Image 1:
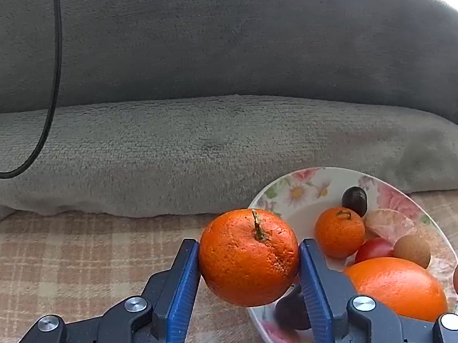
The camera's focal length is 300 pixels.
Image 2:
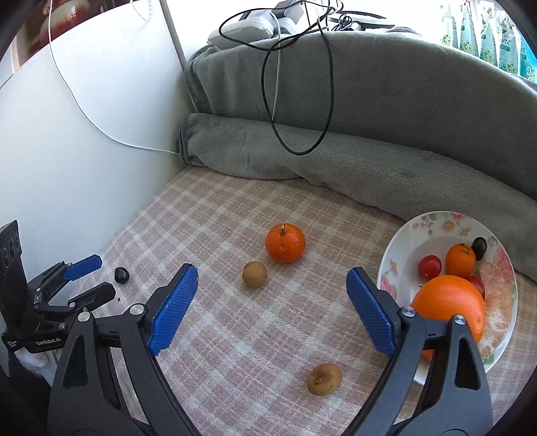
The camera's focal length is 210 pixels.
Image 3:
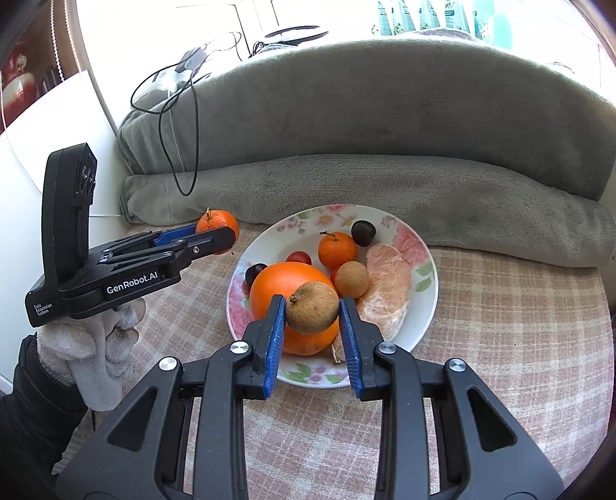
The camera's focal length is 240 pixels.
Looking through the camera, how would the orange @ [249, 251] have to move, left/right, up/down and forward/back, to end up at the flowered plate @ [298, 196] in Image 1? right by 4 centimetres / up by 1 centimetre / forward by 12 centimetres
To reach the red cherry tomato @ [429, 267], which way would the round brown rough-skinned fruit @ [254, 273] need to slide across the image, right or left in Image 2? right
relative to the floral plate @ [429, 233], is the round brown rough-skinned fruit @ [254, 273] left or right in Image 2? left
